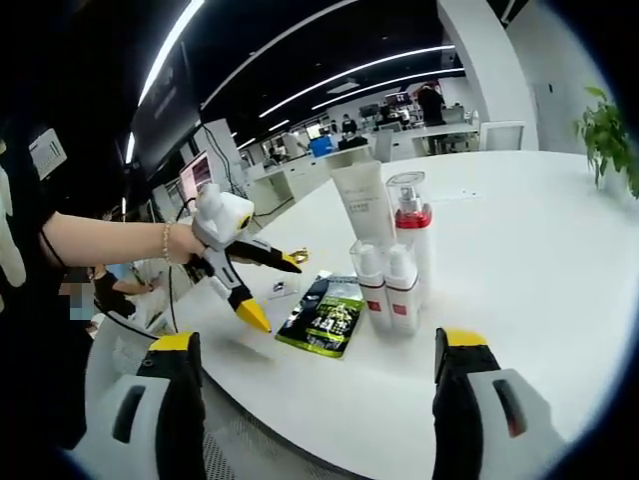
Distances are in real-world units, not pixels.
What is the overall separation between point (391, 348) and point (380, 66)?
6.01 m

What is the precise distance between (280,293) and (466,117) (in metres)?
4.32

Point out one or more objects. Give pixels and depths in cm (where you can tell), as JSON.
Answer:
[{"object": "tube", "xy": [361, 205], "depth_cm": 22.8}, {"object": "pouch", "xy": [324, 315], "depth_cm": 29.6}, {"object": "potted plant", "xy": [610, 130]}]

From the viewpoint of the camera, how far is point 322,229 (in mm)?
588

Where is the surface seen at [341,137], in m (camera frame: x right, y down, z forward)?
(0.397, -1.639, 3.066)

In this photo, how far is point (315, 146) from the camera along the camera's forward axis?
282.0cm

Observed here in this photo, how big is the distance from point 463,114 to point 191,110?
13.096 feet

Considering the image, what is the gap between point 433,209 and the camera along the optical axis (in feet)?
1.49

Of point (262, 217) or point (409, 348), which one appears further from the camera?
point (262, 217)

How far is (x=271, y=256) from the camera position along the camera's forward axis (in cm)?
34.8

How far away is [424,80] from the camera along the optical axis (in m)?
3.82

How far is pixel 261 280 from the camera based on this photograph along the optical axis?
1.528 feet

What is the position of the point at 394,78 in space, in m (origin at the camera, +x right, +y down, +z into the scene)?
(2.045, -4.253, 4.053)

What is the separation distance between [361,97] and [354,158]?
131.95 inches

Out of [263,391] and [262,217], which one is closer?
[263,391]

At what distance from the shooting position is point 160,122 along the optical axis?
1.816 ft

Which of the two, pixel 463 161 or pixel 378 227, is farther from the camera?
pixel 463 161

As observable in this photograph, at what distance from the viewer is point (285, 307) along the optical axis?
0.35 meters
